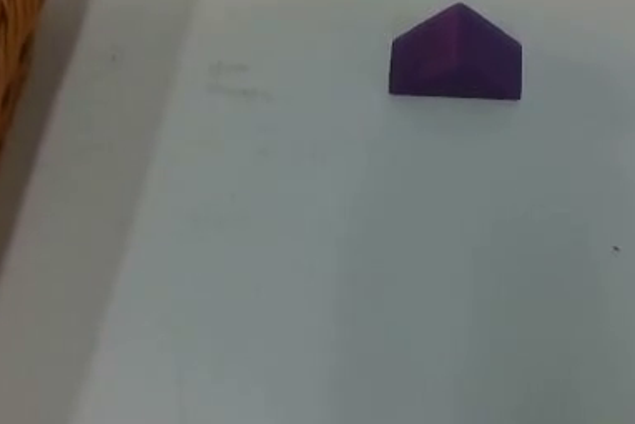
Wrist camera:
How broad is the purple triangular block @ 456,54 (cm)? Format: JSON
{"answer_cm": 3.9}
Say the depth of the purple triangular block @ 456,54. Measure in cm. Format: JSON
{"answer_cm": 42.6}
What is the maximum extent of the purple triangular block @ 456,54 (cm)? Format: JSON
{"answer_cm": 5.9}
